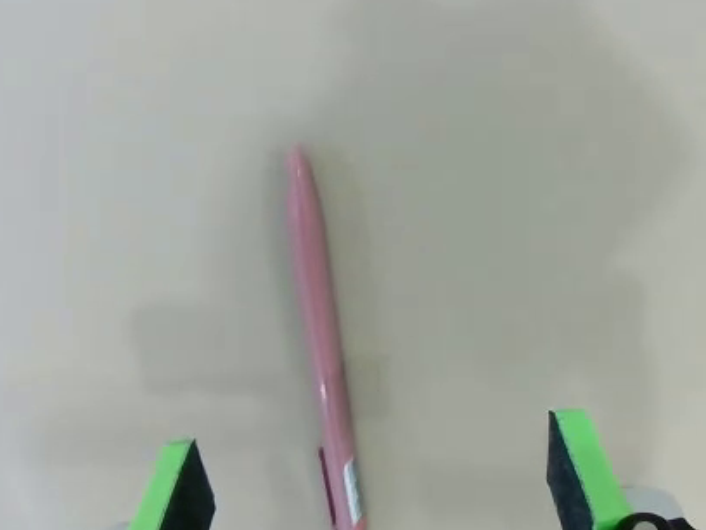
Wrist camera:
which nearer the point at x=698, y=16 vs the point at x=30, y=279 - The point at x=698, y=16
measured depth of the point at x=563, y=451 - 13.0 cm
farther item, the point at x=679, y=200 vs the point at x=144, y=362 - The point at x=144, y=362
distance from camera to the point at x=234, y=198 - 17.4 cm
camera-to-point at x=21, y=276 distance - 19.2 cm
